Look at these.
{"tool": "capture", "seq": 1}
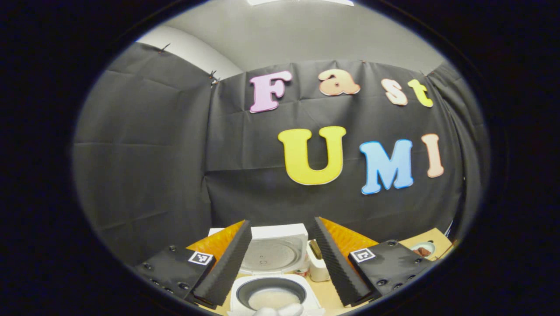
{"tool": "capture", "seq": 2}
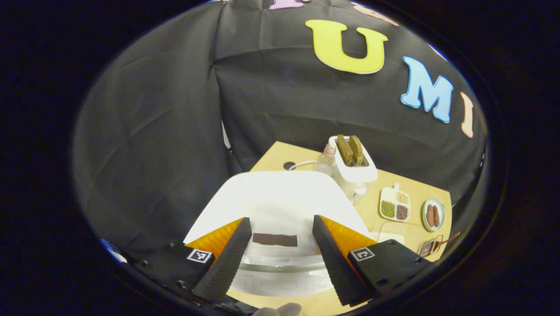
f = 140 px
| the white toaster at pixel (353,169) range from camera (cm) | 39.7 |
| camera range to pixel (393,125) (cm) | 50.1 |
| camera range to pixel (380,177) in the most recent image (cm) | 55.6 |
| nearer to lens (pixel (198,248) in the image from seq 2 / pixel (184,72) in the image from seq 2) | pixel (198,248) in the image from seq 2 |
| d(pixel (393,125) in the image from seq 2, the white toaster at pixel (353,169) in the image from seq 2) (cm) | 40.7 |
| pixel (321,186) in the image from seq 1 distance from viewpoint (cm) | 72.2 |
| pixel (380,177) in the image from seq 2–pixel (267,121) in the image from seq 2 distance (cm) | 67.5 |
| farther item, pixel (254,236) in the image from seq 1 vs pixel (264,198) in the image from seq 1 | pixel (264,198) in the image from seq 1 |
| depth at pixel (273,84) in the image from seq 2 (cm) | 58.6 |
